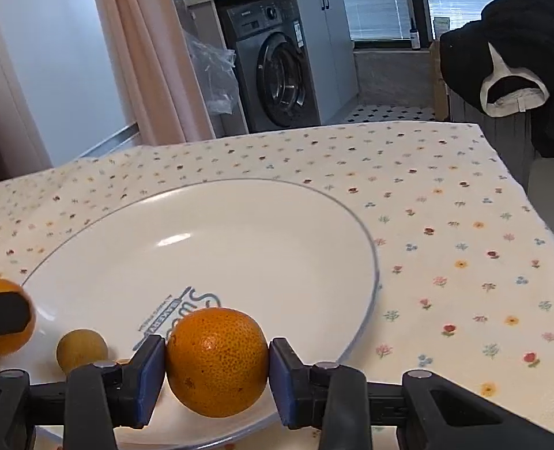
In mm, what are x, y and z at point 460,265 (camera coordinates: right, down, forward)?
(109, 22, 237)

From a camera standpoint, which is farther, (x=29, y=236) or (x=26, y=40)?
(x=26, y=40)

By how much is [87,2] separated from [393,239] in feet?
3.71

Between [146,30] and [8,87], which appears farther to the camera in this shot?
[146,30]

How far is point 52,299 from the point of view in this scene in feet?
0.78

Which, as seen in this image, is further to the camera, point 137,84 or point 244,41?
point 244,41

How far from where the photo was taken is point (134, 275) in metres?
0.27

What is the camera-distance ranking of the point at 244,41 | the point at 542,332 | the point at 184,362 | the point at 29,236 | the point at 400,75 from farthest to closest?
the point at 400,75
the point at 244,41
the point at 29,236
the point at 542,332
the point at 184,362

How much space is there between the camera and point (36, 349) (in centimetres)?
19.9

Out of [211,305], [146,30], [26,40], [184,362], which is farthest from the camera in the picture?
[146,30]

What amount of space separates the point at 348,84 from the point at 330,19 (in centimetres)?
43.4

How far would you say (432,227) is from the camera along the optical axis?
272 millimetres

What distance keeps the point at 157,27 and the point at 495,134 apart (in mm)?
988

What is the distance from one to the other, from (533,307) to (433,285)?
0.06 m

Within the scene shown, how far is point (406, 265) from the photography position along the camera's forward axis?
0.808 ft

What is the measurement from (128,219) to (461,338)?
0.737 ft

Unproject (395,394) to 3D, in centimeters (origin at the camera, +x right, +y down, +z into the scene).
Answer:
(2.8, 3.8, 9.1)

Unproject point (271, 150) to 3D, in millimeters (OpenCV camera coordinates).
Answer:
(-5, -76, 436)

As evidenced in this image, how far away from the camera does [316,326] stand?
0.20m

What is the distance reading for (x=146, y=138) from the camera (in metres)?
1.24

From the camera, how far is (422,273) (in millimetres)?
238

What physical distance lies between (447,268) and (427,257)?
16mm

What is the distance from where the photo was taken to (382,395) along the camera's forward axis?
91mm
